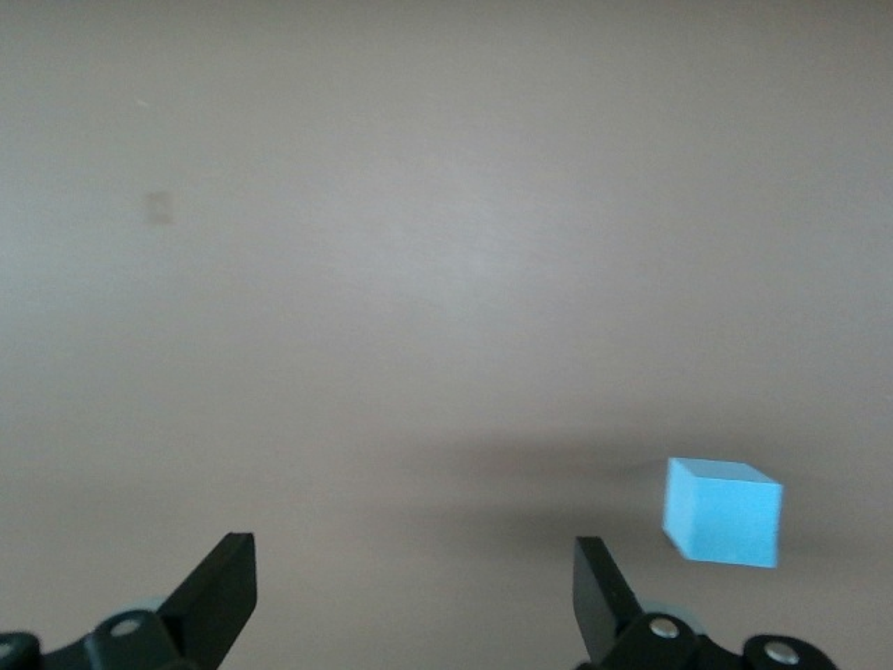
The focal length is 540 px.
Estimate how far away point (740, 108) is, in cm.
41.4
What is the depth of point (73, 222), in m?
0.480
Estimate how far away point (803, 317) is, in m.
0.419
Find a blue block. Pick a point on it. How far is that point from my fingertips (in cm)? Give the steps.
Where the fingertips would meet: at (416, 545), depth ≈ 16.4 cm
Blue block: at (720, 505), depth ≈ 37.4 cm
Ahead = object depth - fingertip depth = 37.4 - 16.4 = 21.0 cm
Right of the fingertips ≈ 19.8 cm
Down from the fingertips ≈ 5.3 cm
Total distance = √(ahead² + right² + down²) = √(21.0² + 19.8² + 5.3²) = 29.3 cm
